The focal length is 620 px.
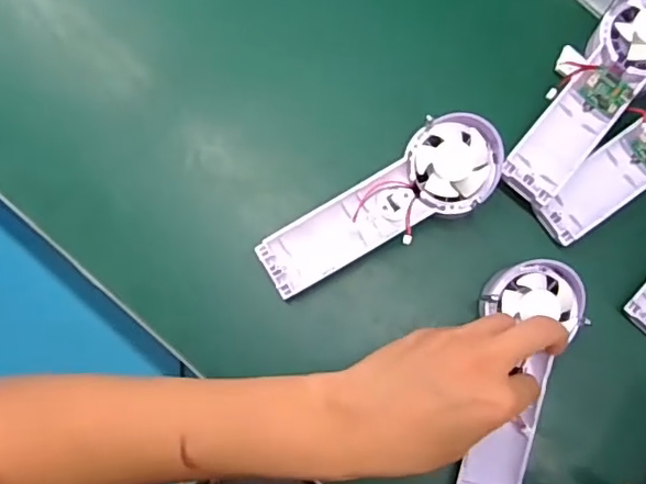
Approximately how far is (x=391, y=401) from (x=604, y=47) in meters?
0.300

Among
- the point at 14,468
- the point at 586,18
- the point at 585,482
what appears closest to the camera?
the point at 14,468

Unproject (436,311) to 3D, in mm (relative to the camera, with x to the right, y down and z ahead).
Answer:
(83, 50, 432)

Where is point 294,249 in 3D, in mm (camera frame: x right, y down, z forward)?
(-16, 7, 430)

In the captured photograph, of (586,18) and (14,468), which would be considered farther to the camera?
(586,18)

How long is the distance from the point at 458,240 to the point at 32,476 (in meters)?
0.295

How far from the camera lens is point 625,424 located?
0.412 meters

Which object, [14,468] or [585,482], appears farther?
[585,482]

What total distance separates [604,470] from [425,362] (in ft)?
0.656

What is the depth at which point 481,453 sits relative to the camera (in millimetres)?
402

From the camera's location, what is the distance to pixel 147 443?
331mm

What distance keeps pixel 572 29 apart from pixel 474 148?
0.151 meters

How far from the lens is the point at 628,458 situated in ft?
1.354

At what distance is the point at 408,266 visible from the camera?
0.436 metres

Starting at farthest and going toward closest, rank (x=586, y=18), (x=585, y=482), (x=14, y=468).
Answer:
(x=586, y=18) > (x=585, y=482) > (x=14, y=468)

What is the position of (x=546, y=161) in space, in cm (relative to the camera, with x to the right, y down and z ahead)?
(16.0, -5.7, 42.7)

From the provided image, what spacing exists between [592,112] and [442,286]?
165mm

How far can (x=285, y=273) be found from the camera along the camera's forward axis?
0.431 meters

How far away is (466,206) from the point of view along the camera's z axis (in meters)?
0.412

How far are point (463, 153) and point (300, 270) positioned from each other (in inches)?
5.29

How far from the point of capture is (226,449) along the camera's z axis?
0.323 m

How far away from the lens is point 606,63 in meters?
0.435

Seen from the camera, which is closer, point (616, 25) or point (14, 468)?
point (14, 468)
